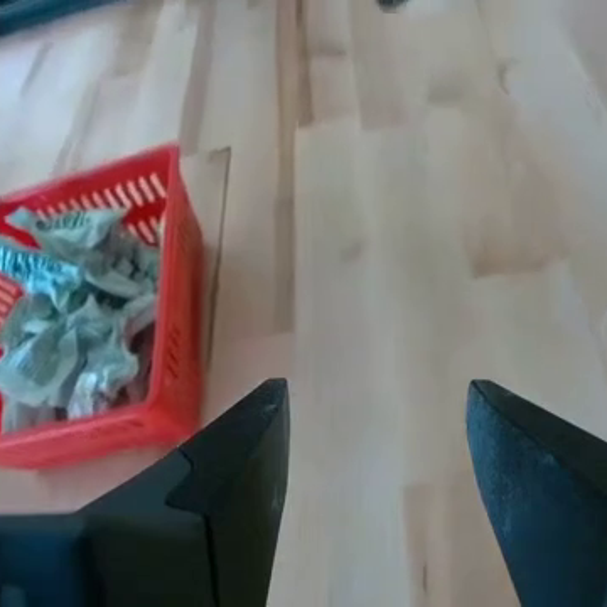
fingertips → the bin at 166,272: 14.9 centimeters
